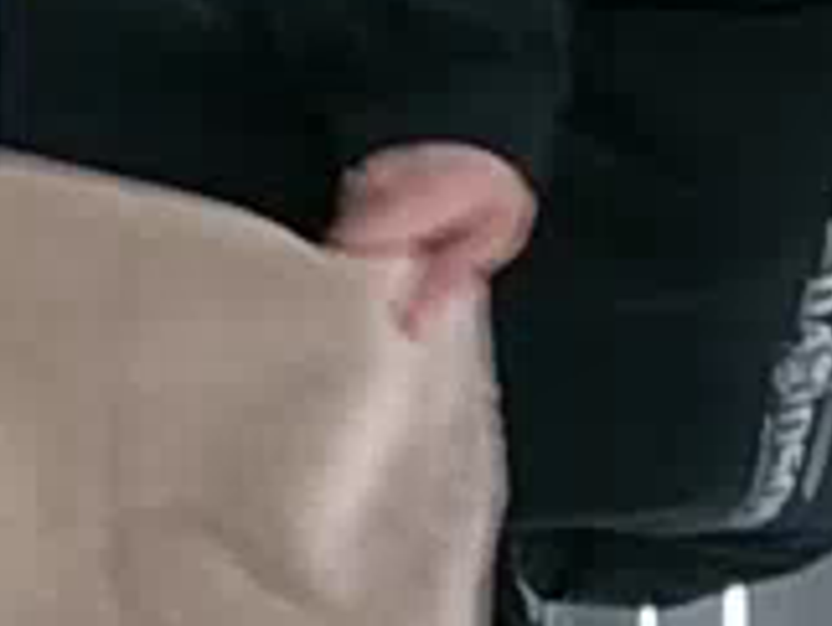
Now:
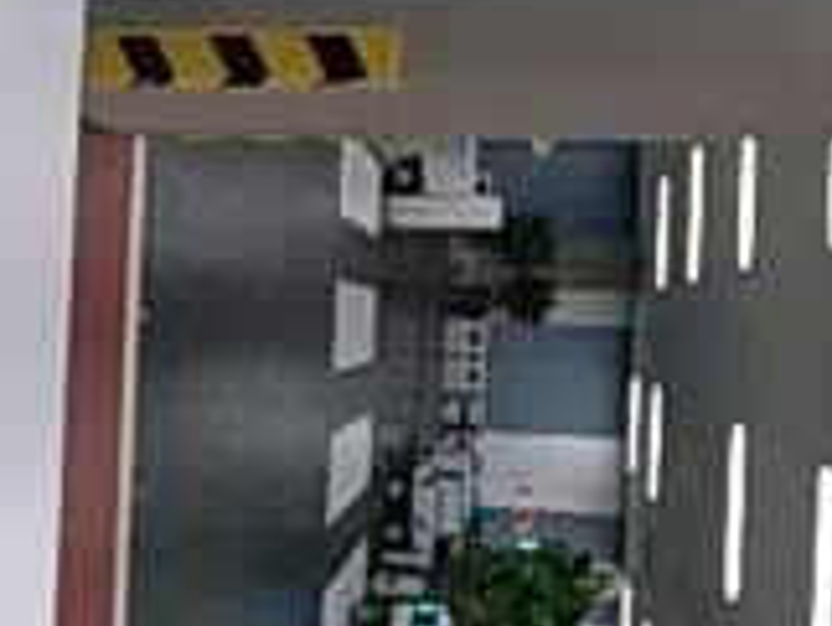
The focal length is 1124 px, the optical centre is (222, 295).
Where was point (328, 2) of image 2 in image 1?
hidden
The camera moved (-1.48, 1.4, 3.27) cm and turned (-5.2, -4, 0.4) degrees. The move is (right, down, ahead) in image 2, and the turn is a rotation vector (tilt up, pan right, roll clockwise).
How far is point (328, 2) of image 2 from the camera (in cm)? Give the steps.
Same point in image 1: hidden, so can't triangulate
Depth by eye ≈ 207.6 cm
